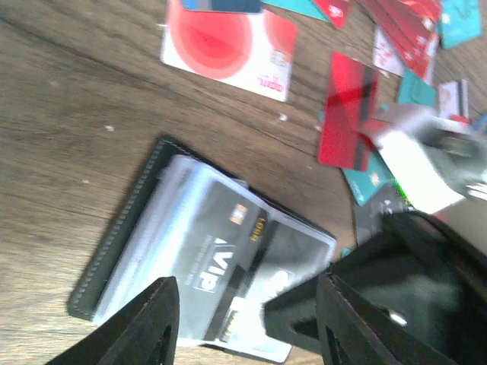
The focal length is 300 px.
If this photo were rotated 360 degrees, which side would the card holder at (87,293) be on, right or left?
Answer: left
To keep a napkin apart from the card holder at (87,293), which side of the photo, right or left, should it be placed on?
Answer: right
